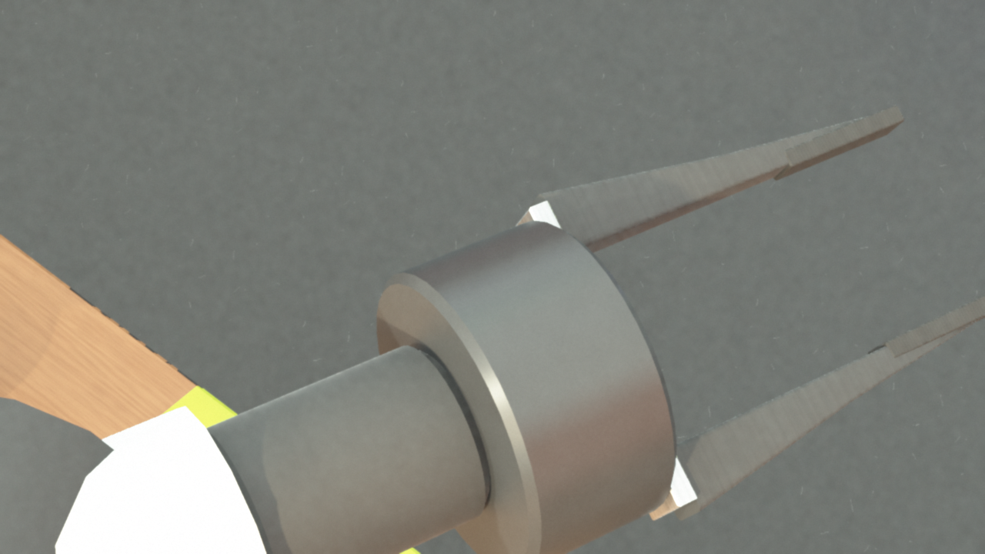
Of the two, pixel (929, 111) and pixel (451, 538), which is closest to the camera?

pixel (451, 538)

Pixel (241, 534): more than 70 centimeters from the lens or not? (Y/N)

N

Less than 90 centimeters between the lens and pixel (960, 460)? (Y/N)

N

Estimate the true distance between pixel (403, 285) and pixel (929, 111). (Unit: centimetres)

154.8

